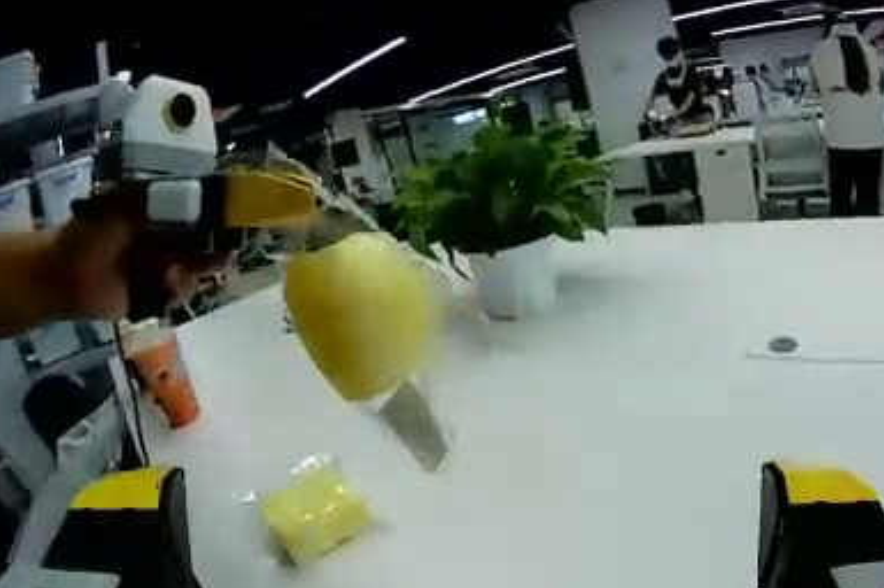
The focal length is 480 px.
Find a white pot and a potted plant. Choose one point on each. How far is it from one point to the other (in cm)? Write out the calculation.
White pot: pixel (513, 279), depth ≈ 79.4 cm
Potted plant: pixel (494, 200), depth ≈ 72.2 cm
Difference in the image plane ≈ 12.4 cm
Depth difference = 79.4 - 72.2 = 7.2 cm
Distance = sqrt(difference in the image plane^2 + depth difference^2) = sqrt(12.4^2 + 7.2^2) = 14.3 cm
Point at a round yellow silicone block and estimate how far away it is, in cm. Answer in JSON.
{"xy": [366, 308], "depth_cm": 20.5}
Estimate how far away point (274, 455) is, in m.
0.562
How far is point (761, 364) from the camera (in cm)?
49.0
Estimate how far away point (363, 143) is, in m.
5.842
